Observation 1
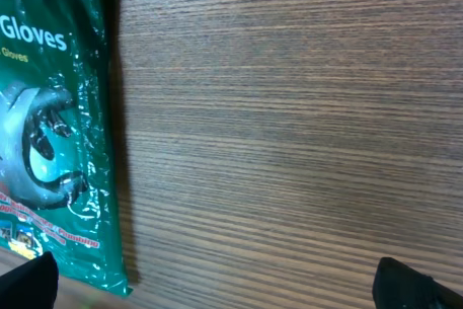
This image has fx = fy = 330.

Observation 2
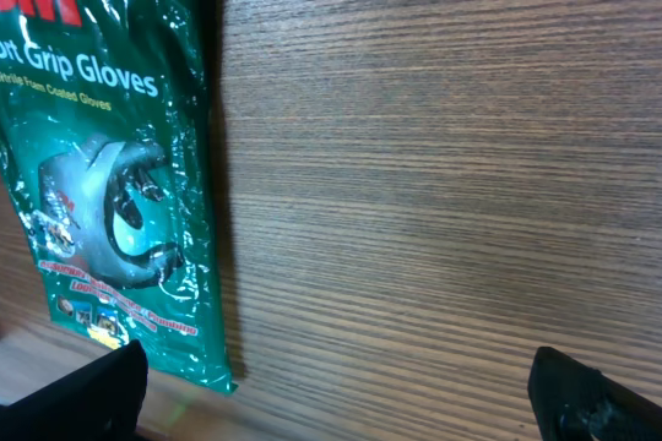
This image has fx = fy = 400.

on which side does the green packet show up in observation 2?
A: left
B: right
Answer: A
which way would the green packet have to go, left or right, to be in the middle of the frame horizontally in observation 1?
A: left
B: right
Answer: B
